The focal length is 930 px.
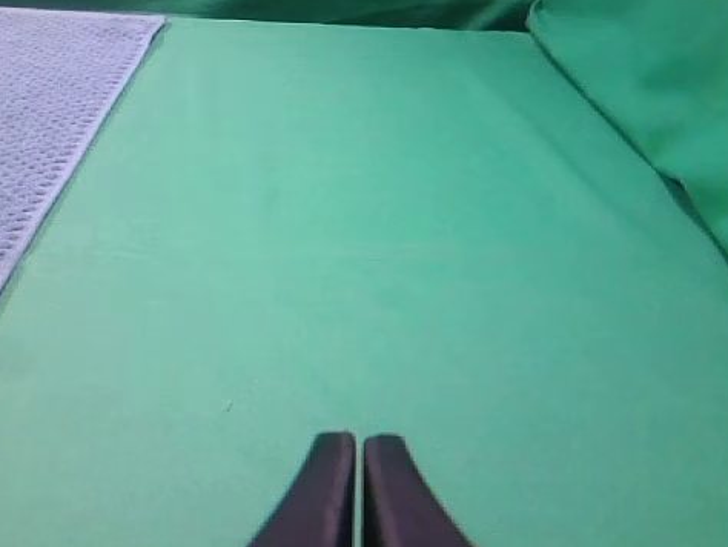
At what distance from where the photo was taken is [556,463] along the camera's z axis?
0.310m

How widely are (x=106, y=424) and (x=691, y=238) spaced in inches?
11.02

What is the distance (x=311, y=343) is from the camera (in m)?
0.349

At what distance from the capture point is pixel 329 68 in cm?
58.2

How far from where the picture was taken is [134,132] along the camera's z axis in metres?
0.470

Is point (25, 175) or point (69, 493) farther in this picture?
point (25, 175)

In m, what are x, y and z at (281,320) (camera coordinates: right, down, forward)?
(-0.032, 0.018, 0.360)

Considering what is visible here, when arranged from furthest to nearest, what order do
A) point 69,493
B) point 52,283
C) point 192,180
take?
point 192,180 → point 52,283 → point 69,493

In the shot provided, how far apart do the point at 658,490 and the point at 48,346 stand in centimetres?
21.2

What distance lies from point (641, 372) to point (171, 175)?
23.0 cm

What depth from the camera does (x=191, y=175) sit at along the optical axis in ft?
1.463

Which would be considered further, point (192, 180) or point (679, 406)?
point (192, 180)

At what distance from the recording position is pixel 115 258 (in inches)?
14.90

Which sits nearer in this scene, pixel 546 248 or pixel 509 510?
pixel 509 510

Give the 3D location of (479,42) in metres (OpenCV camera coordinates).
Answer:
(0.078, -0.156, 0.644)

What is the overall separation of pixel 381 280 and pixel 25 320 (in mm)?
141

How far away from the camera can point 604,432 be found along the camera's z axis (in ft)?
1.064

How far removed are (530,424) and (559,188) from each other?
0.178 m

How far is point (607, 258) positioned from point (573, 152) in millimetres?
104

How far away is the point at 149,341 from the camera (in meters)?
0.340

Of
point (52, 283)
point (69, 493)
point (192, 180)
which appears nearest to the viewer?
point (69, 493)

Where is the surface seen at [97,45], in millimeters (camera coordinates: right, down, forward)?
(-158, -135, 561)

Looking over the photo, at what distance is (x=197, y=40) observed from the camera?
591 millimetres
